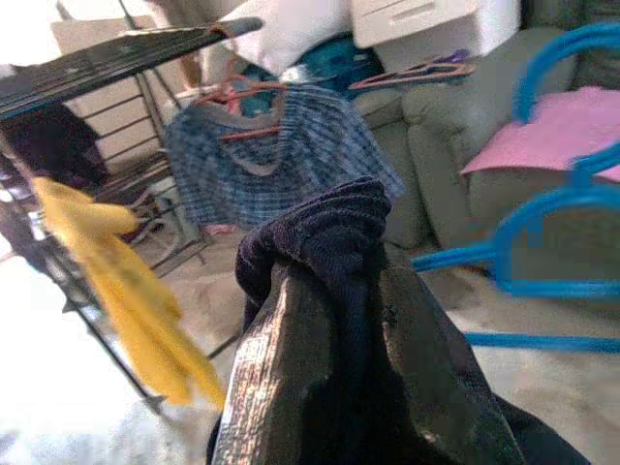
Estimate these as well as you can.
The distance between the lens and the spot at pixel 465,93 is 854 mm.
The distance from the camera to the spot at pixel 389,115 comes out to 1019 mm.
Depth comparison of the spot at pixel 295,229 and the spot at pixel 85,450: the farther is the spot at pixel 85,450.
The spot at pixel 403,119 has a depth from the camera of 1007 mm.
